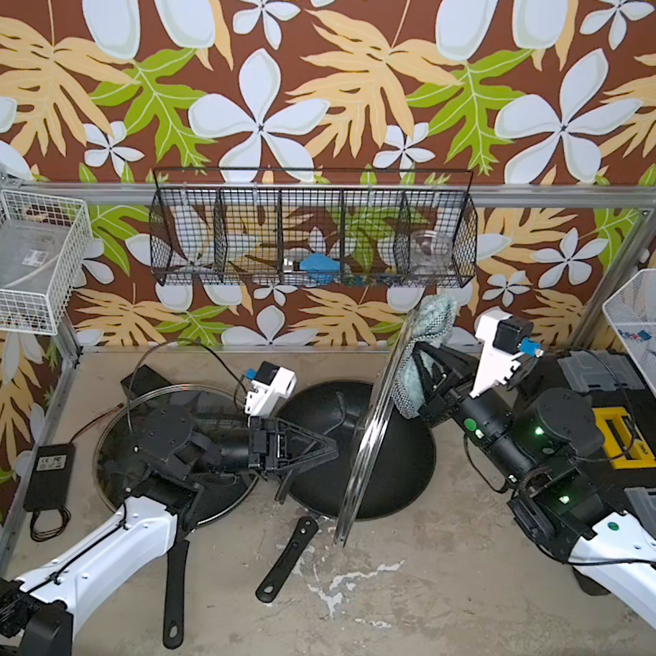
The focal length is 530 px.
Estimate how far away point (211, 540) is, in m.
0.938
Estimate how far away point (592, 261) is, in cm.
108.9
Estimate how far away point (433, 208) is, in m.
0.960
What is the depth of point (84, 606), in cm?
47.3
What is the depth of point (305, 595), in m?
0.876
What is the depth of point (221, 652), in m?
0.827
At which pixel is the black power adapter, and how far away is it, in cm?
(51, 479), 100.0 cm
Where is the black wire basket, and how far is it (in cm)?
(285, 229), 99.3 cm
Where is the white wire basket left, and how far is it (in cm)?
(14, 262), 87.3 cm
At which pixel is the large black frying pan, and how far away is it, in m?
(184, 449), 0.580 m
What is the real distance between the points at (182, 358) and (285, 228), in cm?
41.5
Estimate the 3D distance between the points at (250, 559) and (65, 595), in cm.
48.8
